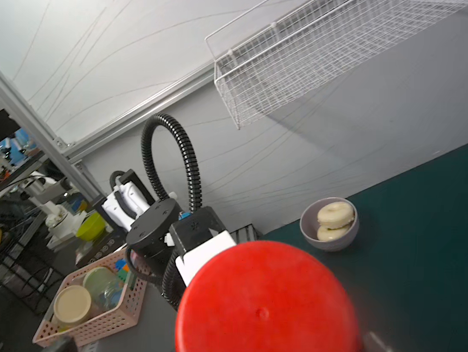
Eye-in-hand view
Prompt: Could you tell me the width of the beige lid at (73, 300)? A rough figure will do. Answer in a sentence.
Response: The beige lid at (73, 300) is roughly 9 cm across.

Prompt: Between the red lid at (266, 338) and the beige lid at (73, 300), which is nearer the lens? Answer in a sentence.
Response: Out of the beige lid at (73, 300) and the red lid at (266, 338), closest to the camera is the red lid.

